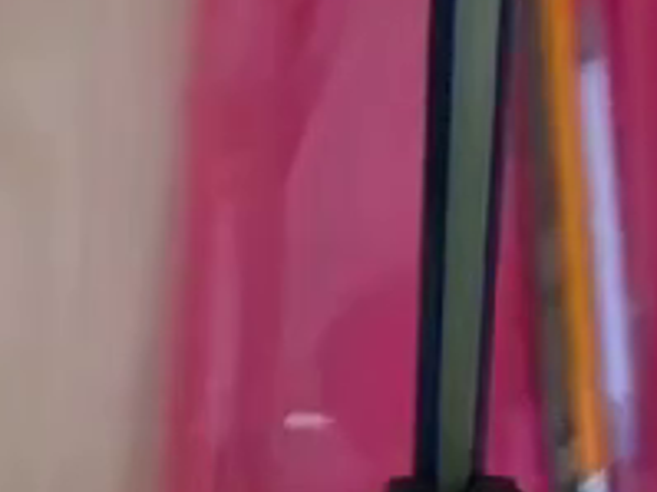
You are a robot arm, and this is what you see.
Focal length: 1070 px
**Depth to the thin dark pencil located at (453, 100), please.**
9.8 centimetres.

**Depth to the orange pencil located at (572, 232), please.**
27.8 centimetres.

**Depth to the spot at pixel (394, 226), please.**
27.9 centimetres.

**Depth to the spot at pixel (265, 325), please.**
26.6 centimetres.

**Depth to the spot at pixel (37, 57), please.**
27.3 centimetres.

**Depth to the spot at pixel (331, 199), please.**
27.7 centimetres.

